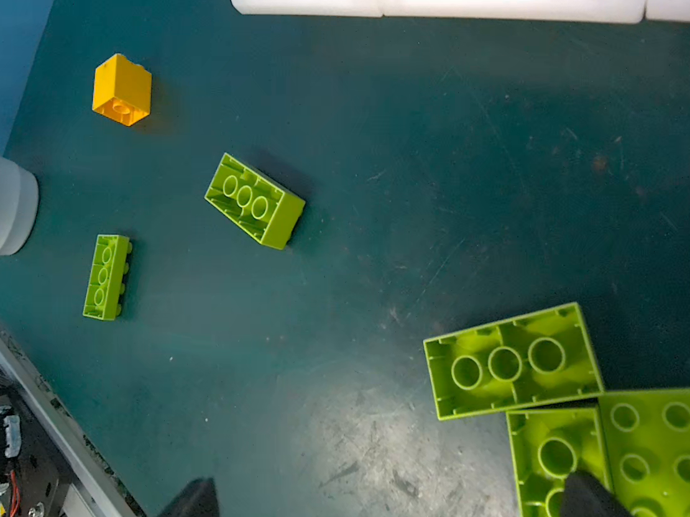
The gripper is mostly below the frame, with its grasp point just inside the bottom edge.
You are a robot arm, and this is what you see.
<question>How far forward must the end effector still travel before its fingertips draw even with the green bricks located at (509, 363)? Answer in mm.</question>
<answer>The forward distance from the fingertips along the tool axis to the green bricks located at (509, 363) is 72 mm.</answer>
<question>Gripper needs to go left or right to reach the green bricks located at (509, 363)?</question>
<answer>From the hand's current position, the green bricks located at (509, 363) are to the right.</answer>
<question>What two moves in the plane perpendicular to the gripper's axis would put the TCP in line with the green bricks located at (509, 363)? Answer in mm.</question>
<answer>In the tool frame, pointing the fingers straight at the green bricks located at (509, 363) calls for a shift of 58 mm to the right and 24 mm down.</answer>
